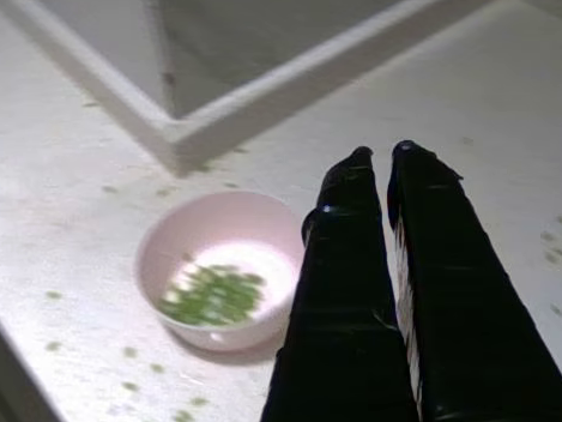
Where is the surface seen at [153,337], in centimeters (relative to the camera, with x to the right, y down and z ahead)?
(-8.6, 8.7, 53.6)

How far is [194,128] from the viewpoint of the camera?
624mm

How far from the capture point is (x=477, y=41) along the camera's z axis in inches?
29.17

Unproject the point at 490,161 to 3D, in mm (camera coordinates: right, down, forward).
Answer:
(172, -40, 626)

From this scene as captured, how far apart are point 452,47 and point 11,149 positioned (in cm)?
41.5

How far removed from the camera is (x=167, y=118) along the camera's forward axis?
631 millimetres

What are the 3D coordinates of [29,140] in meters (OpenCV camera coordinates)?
(-0.219, -0.061, 0.689)

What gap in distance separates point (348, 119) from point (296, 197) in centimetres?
10.5

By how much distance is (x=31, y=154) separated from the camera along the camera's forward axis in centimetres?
67.6

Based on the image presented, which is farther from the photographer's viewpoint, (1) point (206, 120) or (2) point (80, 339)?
(1) point (206, 120)

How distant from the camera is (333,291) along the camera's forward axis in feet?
0.31

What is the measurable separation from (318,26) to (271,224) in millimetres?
189

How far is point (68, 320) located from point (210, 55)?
0.743 feet

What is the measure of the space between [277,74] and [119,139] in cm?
14.8

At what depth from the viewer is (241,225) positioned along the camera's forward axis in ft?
1.96

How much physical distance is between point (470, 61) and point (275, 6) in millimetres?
207

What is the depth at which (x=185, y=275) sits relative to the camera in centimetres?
56.9

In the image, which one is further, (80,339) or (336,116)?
(336,116)

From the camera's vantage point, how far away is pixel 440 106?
67.8 centimetres

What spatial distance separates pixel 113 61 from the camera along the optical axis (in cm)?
67.1
